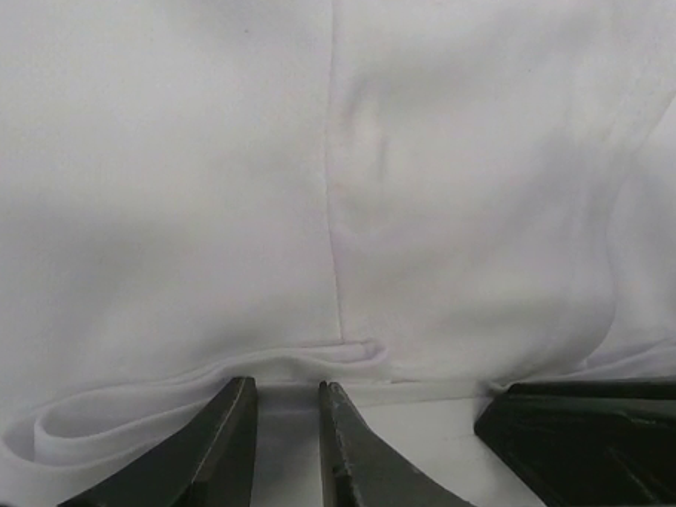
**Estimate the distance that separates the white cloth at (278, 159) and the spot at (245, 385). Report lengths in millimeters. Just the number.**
57

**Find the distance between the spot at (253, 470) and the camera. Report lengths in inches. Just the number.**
5.7

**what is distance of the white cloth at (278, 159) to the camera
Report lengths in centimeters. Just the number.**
15.0

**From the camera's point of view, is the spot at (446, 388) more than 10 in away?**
no

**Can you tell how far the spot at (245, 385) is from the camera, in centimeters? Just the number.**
13.6

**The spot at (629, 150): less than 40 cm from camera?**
yes

